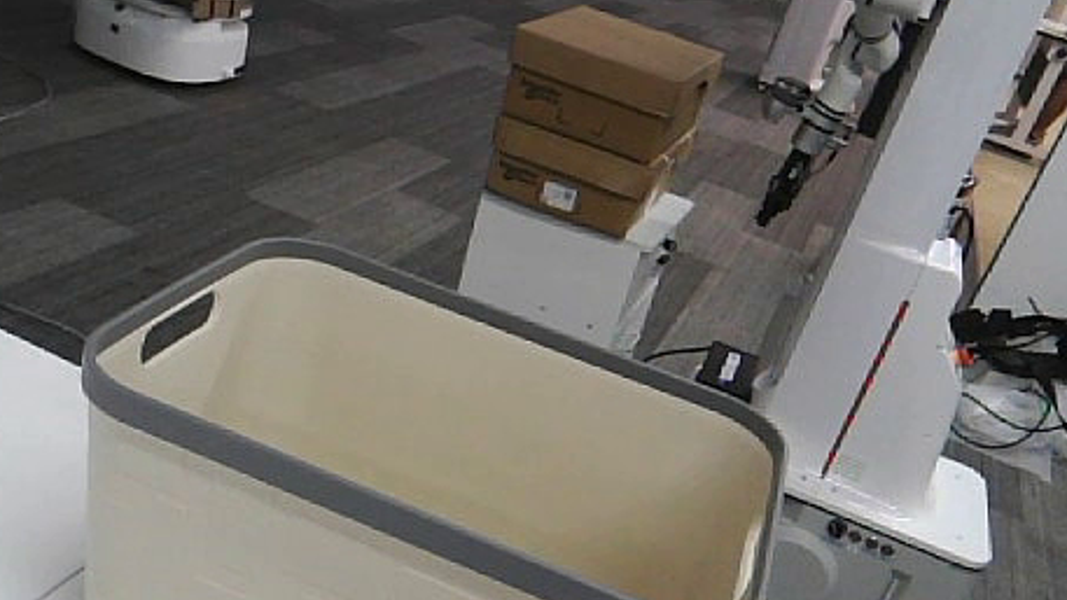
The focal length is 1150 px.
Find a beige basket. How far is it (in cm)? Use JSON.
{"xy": [398, 563], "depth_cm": 54.6}
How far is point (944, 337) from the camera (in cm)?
209.3
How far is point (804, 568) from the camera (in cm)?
225.3
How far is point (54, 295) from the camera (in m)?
2.65
